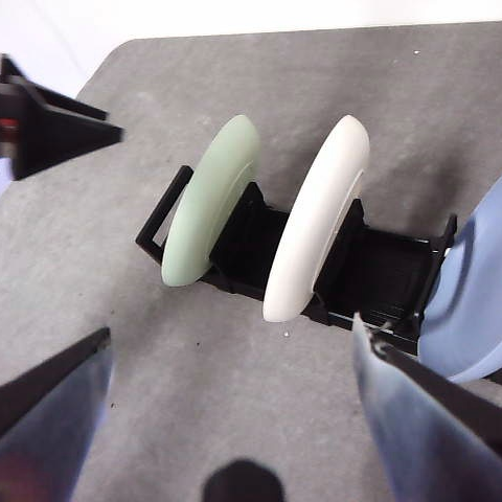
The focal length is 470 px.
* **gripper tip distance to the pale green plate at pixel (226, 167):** 320 mm
